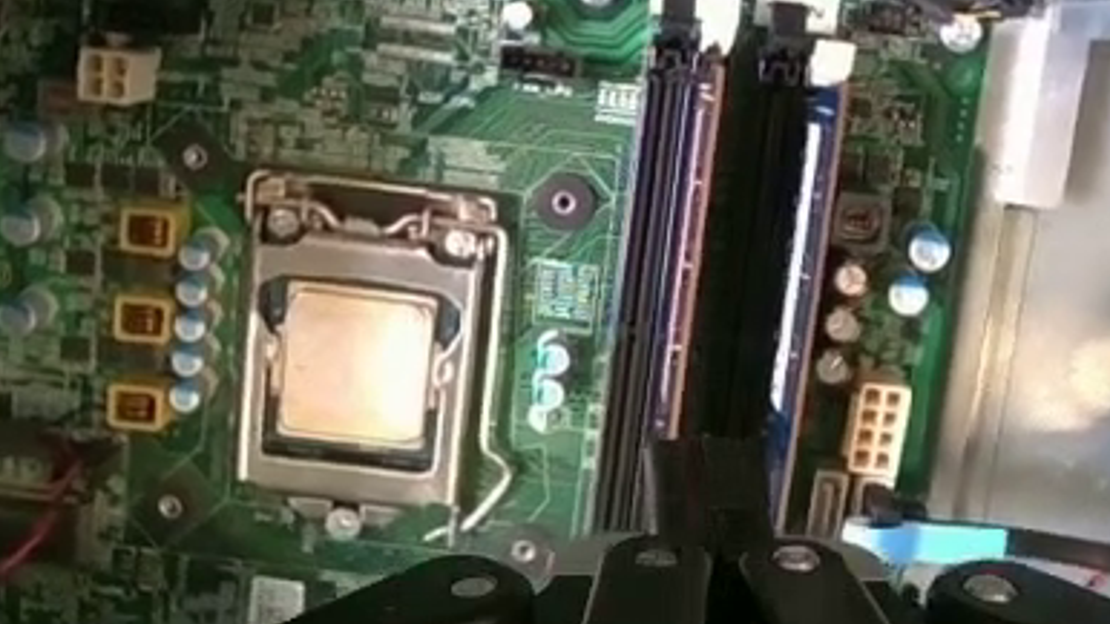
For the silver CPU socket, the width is 5.1 cm.
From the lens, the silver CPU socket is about 22.7 cm away.
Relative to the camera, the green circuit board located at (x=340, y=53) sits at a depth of 22.6 cm.
